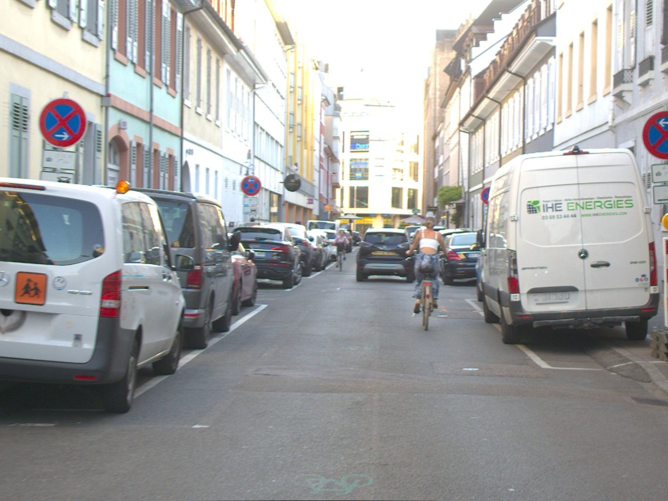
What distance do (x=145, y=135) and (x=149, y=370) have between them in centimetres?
2134

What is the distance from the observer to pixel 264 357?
58.2 ft

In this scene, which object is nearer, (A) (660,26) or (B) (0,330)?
(B) (0,330)

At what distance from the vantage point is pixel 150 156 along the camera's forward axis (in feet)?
114

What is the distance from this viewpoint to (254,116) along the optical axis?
5972 cm

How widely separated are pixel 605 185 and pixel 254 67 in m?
39.3

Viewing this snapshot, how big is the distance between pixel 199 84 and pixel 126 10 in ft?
41.5

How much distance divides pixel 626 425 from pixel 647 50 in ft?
71.6

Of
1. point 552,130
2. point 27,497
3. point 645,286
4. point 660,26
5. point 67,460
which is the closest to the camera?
point 27,497

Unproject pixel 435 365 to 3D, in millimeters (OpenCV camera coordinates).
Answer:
(1208, 1352, 17005)

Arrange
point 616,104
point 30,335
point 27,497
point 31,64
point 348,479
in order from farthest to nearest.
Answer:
point 616,104
point 31,64
point 30,335
point 348,479
point 27,497

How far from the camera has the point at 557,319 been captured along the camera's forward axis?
1842cm

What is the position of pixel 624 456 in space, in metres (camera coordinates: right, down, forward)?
(2.13, 1.49, 10.52)

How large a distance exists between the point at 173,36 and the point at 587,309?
69.9 feet

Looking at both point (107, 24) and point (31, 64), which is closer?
point (31, 64)

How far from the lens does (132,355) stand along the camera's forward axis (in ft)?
36.8

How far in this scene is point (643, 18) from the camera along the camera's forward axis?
3414 centimetres

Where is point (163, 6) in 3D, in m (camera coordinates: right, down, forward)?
(-4.22, -5.98, 35.25)

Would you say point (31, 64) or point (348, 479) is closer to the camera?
point (348, 479)

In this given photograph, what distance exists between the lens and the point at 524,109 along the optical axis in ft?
214

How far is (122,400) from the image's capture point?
11.3 meters

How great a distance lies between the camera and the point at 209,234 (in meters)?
17.7

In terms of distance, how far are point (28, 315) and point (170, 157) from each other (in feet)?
87.2
